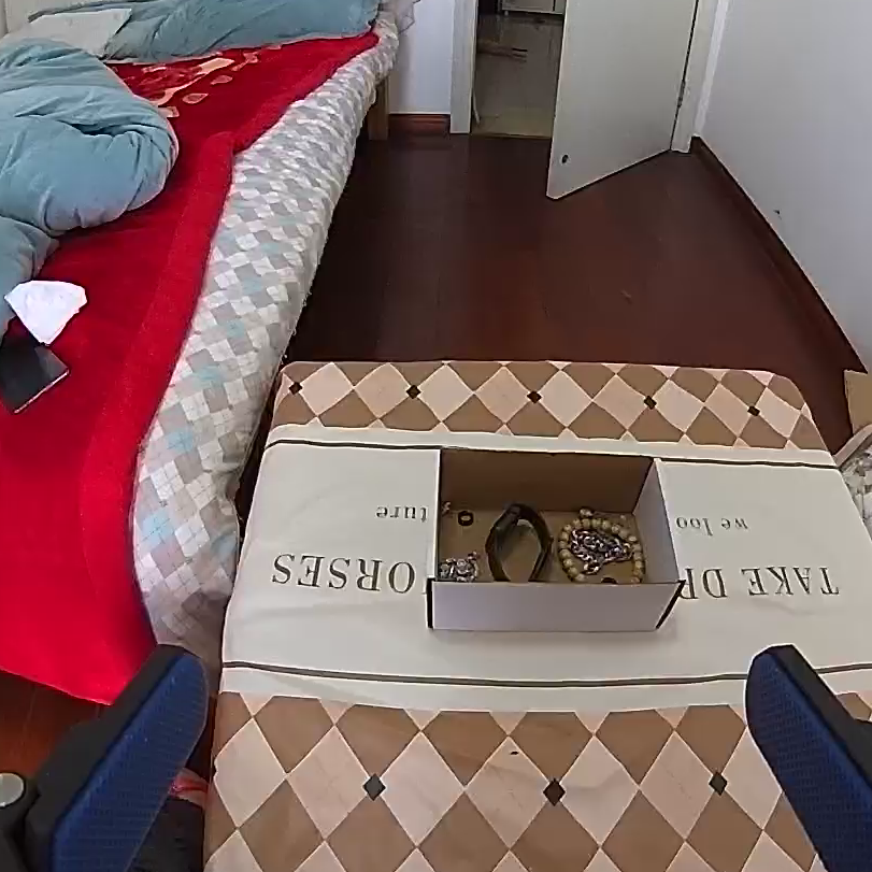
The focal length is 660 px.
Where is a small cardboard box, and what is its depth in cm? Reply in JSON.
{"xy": [476, 481], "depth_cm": 54.2}
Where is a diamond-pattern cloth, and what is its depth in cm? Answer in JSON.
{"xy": [285, 185], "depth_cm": 94.9}
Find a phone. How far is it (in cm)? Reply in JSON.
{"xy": [23, 370], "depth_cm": 58.7}
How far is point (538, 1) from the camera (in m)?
4.110
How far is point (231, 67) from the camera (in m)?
1.436
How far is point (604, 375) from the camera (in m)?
0.697
